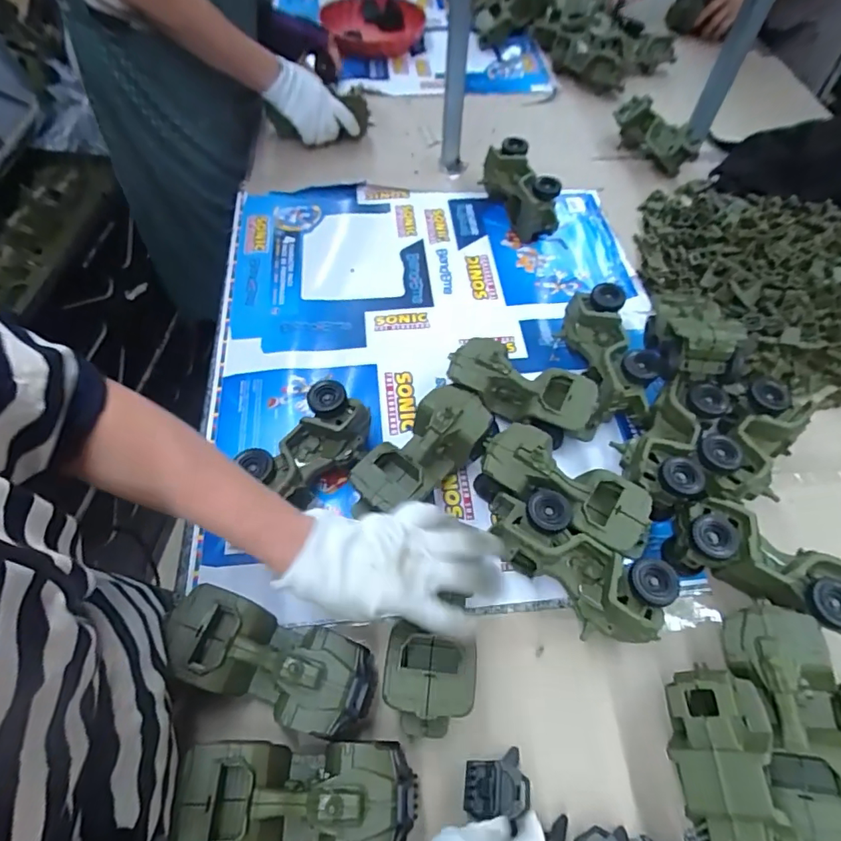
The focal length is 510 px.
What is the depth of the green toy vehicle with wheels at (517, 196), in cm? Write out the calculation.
Edges: (493, 146), (550, 234)
Physical size ≈ 17.3 cm
Size in pixels = √((550 − 493)² + (234 − 146)²) = 105 px
Distance = focal length × physical size / size in pixels = 510 × 17.3 / 105 = 84.0 cm
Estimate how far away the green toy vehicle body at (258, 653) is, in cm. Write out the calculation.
Edges: (165, 623), (372, 702)
Physical size ≈ 20.1 cm
Size in pixels = √((372 − 165)² + (702 − 623)²) = 222 px
Distance = focal length × physical size / size in pixels = 510 × 20.1 / 222 = 46.2 cm
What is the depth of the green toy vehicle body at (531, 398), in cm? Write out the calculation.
Edges: (450, 359), (591, 417)
Physical size ≈ 18.2 cm
Size in pixels = √((591 − 450)² + (417 − 359)²) = 152 px
Distance = focal length × physical size / size in pixels = 510 × 18.2 / 152 = 61.1 cm
